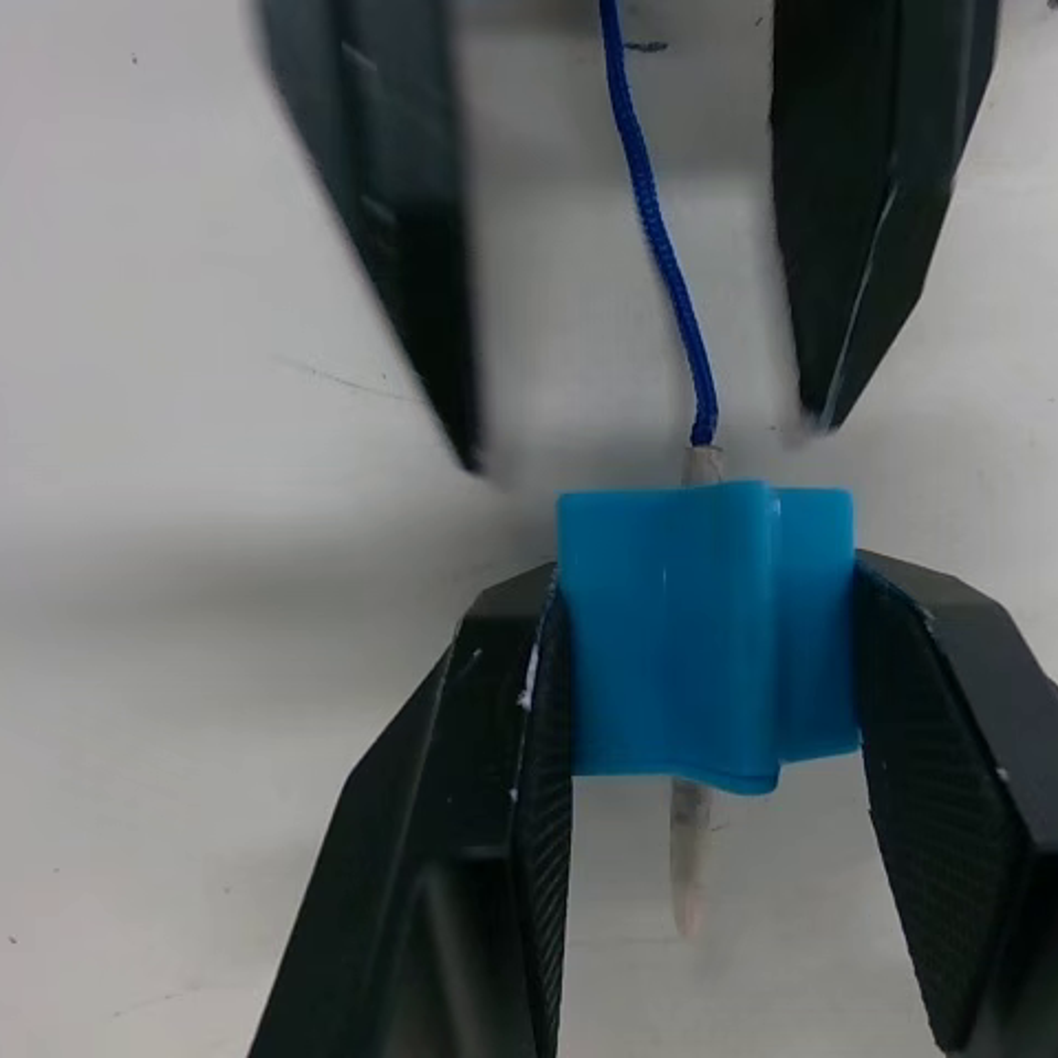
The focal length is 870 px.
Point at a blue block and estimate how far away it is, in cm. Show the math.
Pixel: (704, 594)
Edge pixels: (705, 488), (712, 783)
Size in pixels = √((712 − 705)² + (783 − 488)²) = 295 px
Actual size ≈ 2.9 cm
Depth = focal length × actual size ÷ size in pixels = 870 × 2.9 ÷ 295 = 8.6 cm
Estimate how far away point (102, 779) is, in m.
0.102
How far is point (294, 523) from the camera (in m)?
0.105
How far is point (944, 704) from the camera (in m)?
0.066
